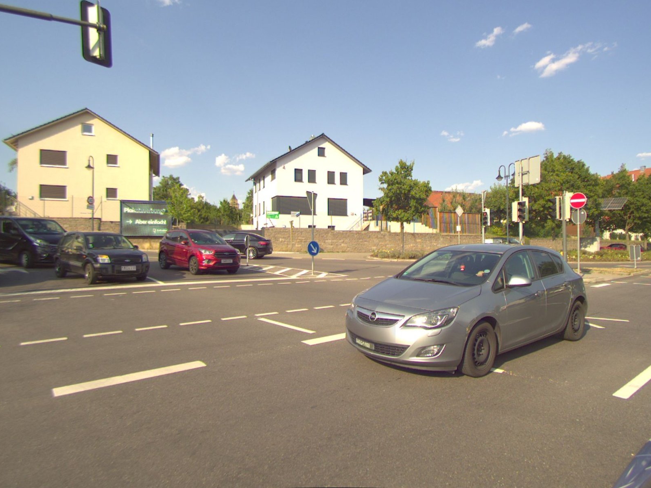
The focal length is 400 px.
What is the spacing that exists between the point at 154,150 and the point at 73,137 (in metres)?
6.34

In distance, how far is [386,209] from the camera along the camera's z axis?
29486 mm

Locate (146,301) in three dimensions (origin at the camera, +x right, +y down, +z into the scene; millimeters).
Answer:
(-3983, 1234, 9151)

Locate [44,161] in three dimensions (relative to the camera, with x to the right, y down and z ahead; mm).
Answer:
(-23235, -6546, 34053)

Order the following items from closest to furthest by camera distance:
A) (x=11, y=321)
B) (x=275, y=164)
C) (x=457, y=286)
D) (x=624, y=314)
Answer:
1. (x=457, y=286)
2. (x=11, y=321)
3. (x=624, y=314)
4. (x=275, y=164)

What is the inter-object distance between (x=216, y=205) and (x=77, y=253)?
68.6m

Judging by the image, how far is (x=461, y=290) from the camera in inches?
182

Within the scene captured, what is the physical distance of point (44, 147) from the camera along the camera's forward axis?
34.0 metres

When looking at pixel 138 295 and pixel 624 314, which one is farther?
pixel 138 295

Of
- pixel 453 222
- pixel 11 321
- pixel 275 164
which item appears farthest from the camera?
pixel 453 222

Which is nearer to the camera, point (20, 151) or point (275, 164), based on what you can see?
point (20, 151)

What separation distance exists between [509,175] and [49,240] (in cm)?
2733

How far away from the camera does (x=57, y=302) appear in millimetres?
8888

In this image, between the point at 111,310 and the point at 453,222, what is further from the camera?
the point at 453,222

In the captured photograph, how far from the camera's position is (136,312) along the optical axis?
7833 mm

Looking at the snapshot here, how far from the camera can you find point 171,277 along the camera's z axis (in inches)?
540

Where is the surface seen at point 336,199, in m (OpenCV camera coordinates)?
(1.25, -4.65, 44.14)

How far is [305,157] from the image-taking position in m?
42.7

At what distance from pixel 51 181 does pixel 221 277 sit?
93.6 ft

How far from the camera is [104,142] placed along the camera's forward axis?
35.7 m

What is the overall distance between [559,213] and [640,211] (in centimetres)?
2461

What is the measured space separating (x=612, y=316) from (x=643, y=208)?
3416 centimetres

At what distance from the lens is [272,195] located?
43.1 m
